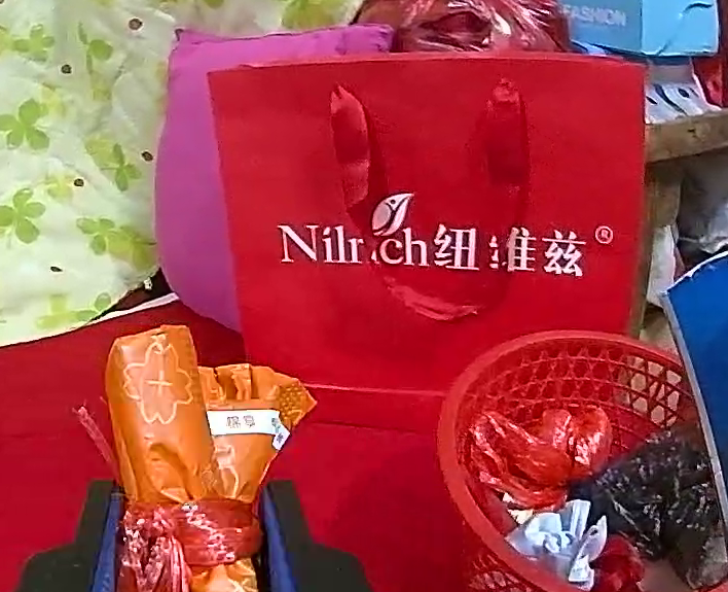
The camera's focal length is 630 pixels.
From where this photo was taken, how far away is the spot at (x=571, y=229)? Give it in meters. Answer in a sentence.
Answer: In this image, the depth of the spot at (x=571, y=229) is roughly 0.490 meters.
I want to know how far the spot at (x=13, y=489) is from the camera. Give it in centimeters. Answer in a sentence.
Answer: From the viewpoint of this photo, the spot at (x=13, y=489) is 53.9 centimeters away.
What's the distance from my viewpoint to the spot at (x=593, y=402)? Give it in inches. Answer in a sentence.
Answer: The depth of the spot at (x=593, y=402) is 19.0 inches.
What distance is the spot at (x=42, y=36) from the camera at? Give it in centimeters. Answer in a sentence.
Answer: Seen from the camera, the spot at (x=42, y=36) lies at a depth of 94.7 centimeters.
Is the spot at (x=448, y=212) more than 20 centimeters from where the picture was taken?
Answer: yep
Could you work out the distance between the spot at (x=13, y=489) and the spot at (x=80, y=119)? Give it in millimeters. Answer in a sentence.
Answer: The Euclidean distance from the spot at (x=13, y=489) to the spot at (x=80, y=119) measures 700 millimeters.
